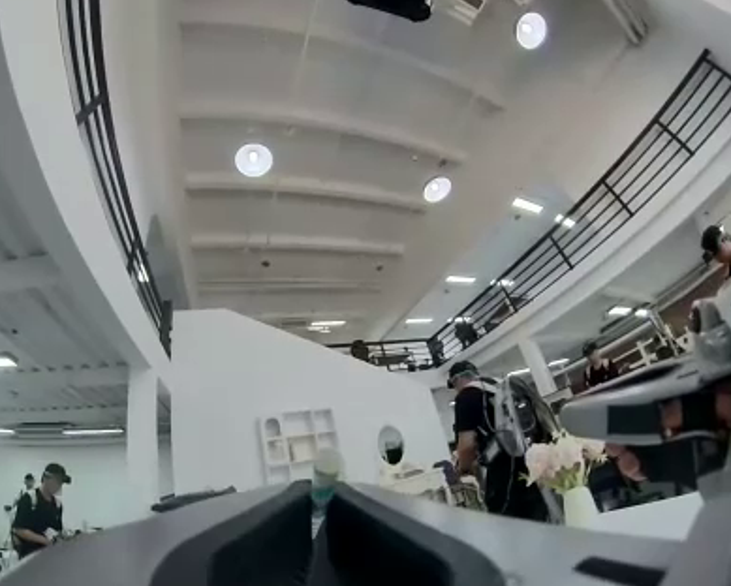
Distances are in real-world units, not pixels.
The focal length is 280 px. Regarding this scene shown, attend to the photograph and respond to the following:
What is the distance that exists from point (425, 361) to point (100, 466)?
841.2 centimetres

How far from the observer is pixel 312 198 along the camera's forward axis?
651.5 cm

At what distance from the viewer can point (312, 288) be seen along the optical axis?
8.767 m

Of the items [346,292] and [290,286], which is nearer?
[290,286]

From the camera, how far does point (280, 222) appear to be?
265.19 inches

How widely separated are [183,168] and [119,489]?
654.7 cm

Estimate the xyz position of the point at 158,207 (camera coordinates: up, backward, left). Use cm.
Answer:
(147.8, -377.5, 317.6)

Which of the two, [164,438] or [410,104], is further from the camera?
[410,104]

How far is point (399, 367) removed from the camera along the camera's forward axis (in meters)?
7.591

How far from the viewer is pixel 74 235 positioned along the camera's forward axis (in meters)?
1.091

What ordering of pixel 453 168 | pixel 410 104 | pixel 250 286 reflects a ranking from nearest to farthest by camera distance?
pixel 410 104
pixel 453 168
pixel 250 286

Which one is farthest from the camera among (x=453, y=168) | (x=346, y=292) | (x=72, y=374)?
(x=346, y=292)

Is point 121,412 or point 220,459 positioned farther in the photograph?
point 121,412

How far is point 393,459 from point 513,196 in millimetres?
5960

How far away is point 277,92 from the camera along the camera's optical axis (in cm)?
438.1

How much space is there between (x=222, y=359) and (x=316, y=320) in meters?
6.237

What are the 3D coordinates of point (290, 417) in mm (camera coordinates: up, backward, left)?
(-1696, -3511, 1000)

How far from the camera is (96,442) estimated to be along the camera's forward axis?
3717mm

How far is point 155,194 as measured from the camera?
3.590 meters

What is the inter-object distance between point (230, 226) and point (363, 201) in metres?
3.280

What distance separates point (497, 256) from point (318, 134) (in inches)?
250.21

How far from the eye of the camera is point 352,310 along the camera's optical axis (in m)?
10.484

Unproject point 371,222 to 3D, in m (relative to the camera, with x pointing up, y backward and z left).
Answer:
(1.890, -7.695, -0.168)
